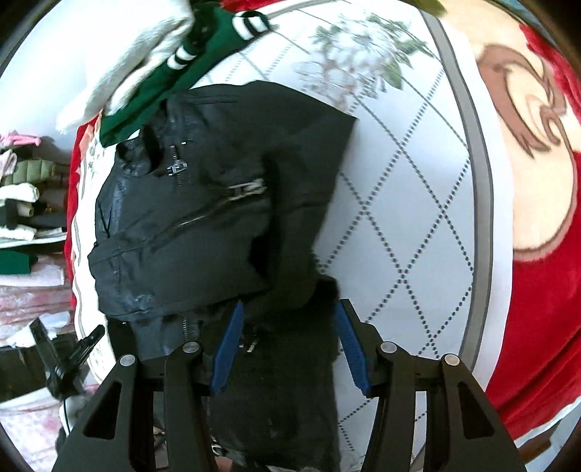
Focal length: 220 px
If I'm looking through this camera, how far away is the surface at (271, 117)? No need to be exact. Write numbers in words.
one hundred fifty-four millimetres
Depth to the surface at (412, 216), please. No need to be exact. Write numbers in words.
one hundred thirty-eight millimetres
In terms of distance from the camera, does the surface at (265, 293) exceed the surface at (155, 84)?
no
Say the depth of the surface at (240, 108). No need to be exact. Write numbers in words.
one hundred sixty millimetres
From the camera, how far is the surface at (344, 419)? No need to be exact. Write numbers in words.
one hundred fifty-seven millimetres
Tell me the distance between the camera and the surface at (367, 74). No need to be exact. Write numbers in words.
one hundred forty millimetres
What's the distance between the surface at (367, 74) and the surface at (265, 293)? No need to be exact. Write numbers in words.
one hundred ninety-seven millimetres
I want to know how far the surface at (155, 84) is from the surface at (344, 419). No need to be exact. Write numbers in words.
four hundred fifty-five millimetres
